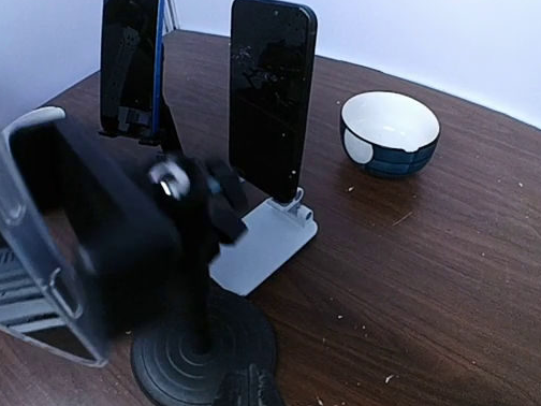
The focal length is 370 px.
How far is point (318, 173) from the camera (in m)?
0.409
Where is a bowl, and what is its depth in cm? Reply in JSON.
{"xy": [389, 130], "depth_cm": 41.8}
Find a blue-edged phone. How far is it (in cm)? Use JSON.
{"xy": [133, 4], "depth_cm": 28.5}
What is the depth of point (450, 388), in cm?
22.2
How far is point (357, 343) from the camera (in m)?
0.264
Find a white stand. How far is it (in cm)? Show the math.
Pixel: (281, 229)
Opposite edges: (217, 281), (303, 205)
Size in pixels = √((303 - 217)² + (281 - 205)²) = 115 px
True size ≈ 10.6 cm
Distance from the camera = focal length × true size / size in pixels = 370 × 10.6 / 115 = 34.1 cm
